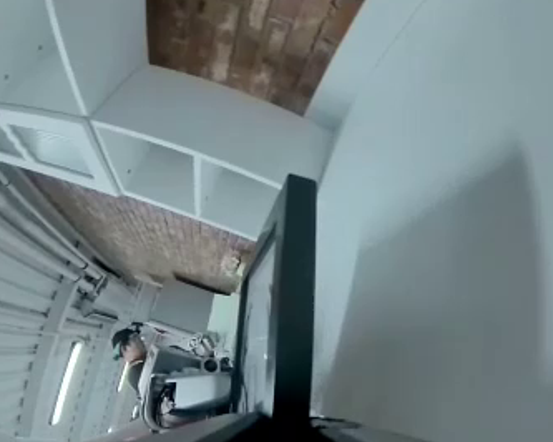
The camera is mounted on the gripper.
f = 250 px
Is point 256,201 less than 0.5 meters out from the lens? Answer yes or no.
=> no
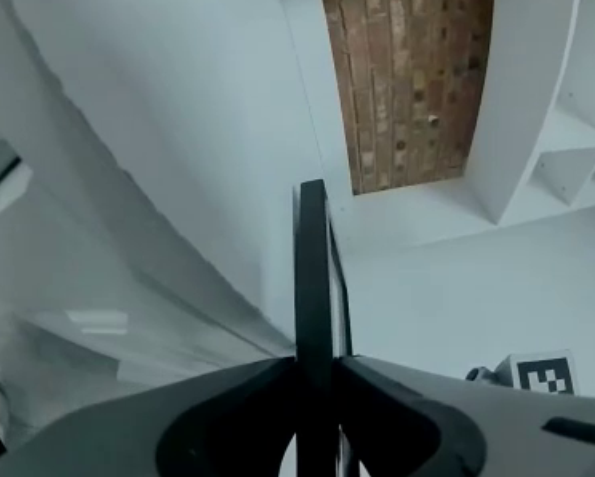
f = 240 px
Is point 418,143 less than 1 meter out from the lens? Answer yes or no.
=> yes
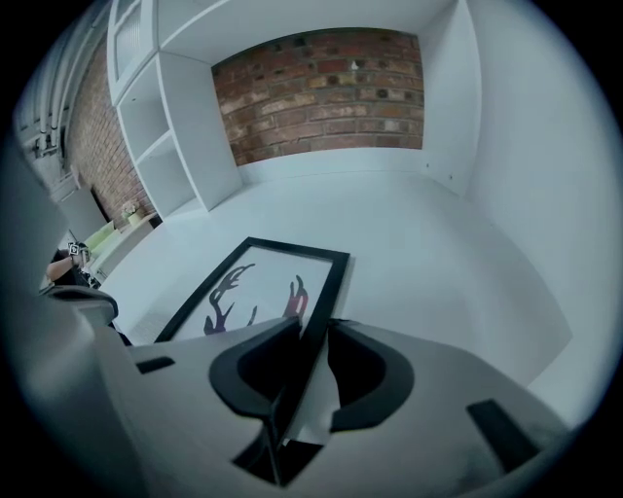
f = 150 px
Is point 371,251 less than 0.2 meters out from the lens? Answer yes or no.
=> yes
